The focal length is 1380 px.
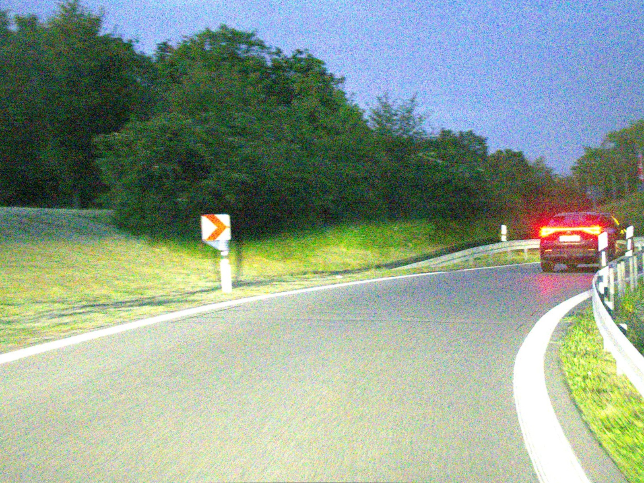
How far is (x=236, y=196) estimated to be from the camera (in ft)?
120

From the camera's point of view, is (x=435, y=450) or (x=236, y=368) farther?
(x=236, y=368)

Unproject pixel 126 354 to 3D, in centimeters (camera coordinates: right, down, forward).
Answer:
(-224, 129, 1580)

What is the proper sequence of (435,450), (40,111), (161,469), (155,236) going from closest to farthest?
1. (161,469)
2. (435,450)
3. (155,236)
4. (40,111)

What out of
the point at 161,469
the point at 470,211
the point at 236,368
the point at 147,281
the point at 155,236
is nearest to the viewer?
the point at 161,469

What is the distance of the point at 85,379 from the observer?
13.3 metres

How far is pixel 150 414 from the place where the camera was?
1085 centimetres

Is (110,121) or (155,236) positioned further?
(110,121)

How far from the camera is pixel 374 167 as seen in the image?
55.6 metres

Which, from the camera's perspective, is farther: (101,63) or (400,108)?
(400,108)

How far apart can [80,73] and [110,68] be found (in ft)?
3.42

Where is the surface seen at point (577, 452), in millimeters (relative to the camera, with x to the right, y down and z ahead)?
(1765, 1444, 9543)

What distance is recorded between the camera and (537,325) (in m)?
20.4

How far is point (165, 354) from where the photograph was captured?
15.9 metres

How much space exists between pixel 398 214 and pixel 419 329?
2823cm

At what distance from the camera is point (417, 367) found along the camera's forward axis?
14.7 meters

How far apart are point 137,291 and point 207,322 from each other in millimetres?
8562

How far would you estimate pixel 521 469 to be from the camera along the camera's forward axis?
28.5 feet

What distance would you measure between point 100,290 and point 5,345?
10.9 m

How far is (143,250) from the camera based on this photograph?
114 ft

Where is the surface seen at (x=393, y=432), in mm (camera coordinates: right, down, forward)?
(533, 1414, 10280)

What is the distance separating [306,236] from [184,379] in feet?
86.9

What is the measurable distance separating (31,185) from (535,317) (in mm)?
42506
